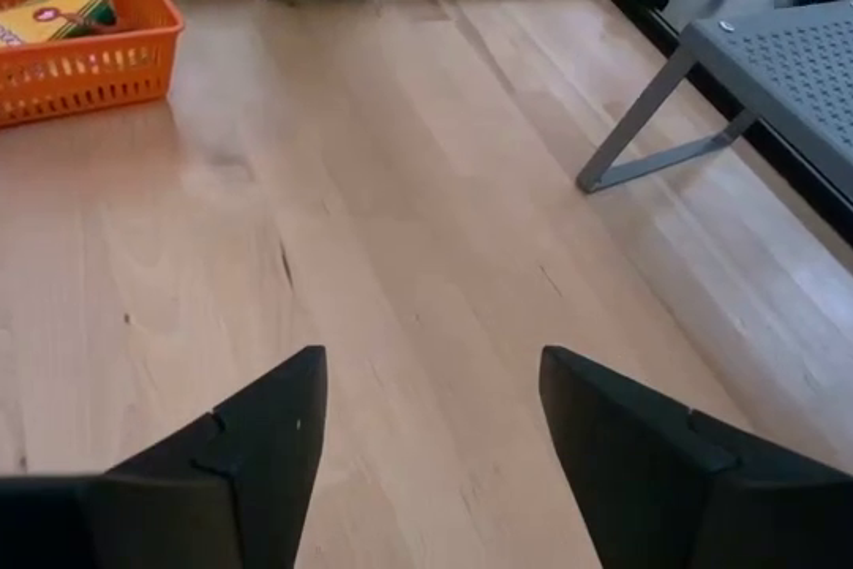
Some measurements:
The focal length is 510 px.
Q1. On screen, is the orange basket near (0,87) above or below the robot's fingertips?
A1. In the 2D image, the orange basket near (0,87) is above the robot's fingertips.

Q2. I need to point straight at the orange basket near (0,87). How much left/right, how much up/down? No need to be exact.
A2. The move is 0.23 m left and 0.06 m up.

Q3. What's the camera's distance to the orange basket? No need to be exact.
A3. Around 0.28 m.

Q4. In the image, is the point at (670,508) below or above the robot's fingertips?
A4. In the image, the point at (670,508) is below the robot's fingertips.

